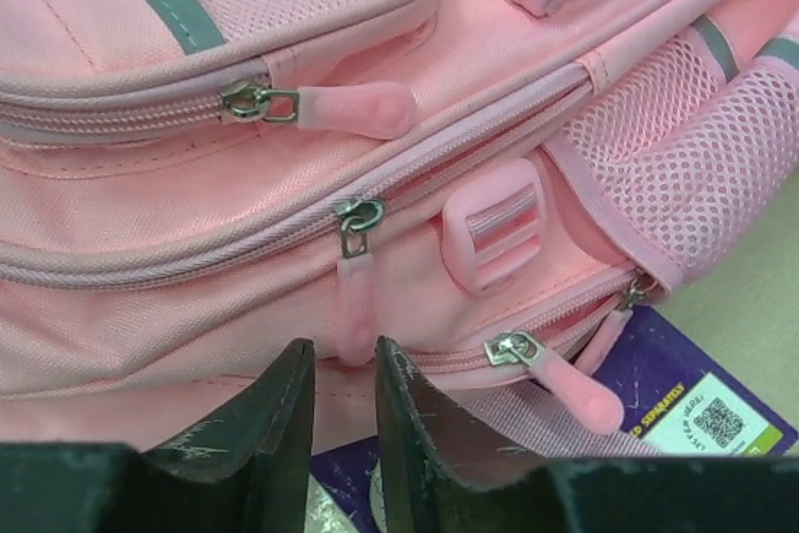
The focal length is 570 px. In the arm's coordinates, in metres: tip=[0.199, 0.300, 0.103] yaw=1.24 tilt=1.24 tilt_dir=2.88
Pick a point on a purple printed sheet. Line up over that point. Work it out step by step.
Purple printed sheet: pixel (698, 410)
Where the gripper would land: (344, 352)
Error right in the picture ≈ 0.111 m
Error up in the picture ≈ -0.008 m
Picture right, in the arm's axes = (cos(yaw), sin(yaw)) = (cos(1.24), sin(1.24)) = (0.325, 0.946)
Picture up, in the arm's axes = (-sin(yaw), cos(yaw)) = (-0.946, 0.325)
Move = error right * picture right + error up * picture up = 0.111 * (0.325, 0.946) + (-0.008) * (-0.946, 0.325) = (0.044, 0.102) m
New position = tip + move = (0.199, 0.300) + (0.044, 0.102) = (0.243, 0.402) m
Distance to move = sqrt(0.044^2 + 0.102^2) = 0.111 m
Lined up to begin with (within 0.02 m)? 0.111 >= 0.02, so no
